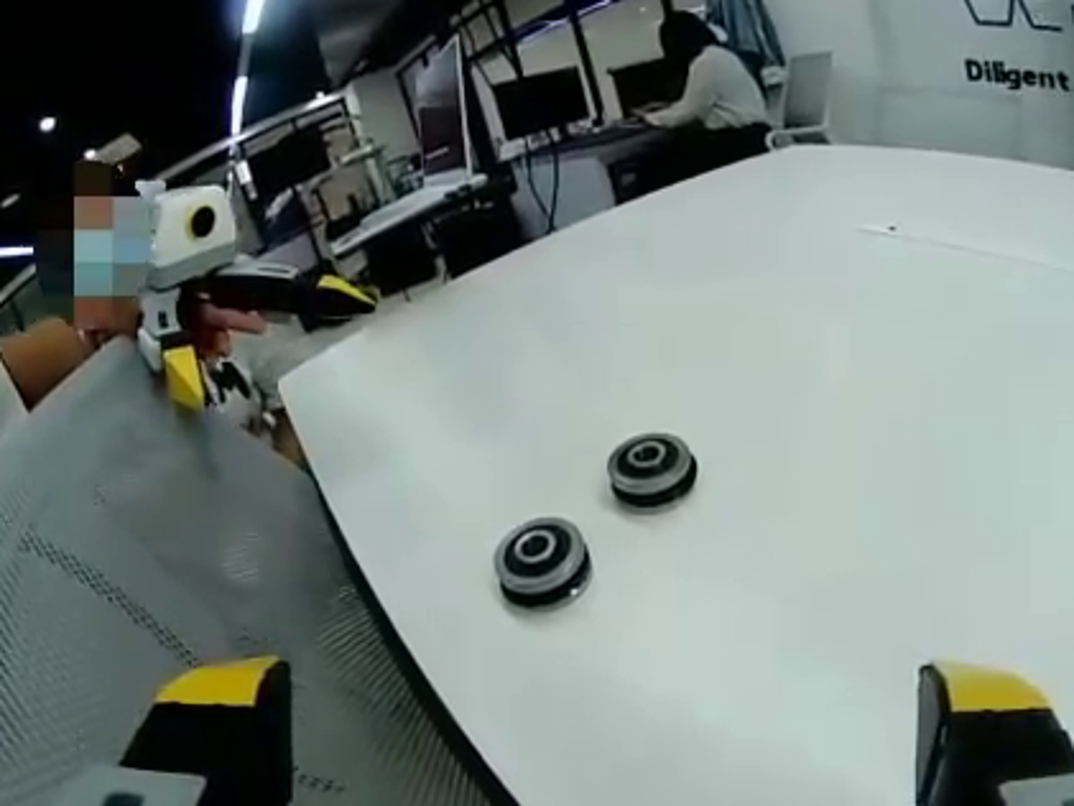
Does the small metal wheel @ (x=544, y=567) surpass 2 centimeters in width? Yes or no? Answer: Yes.
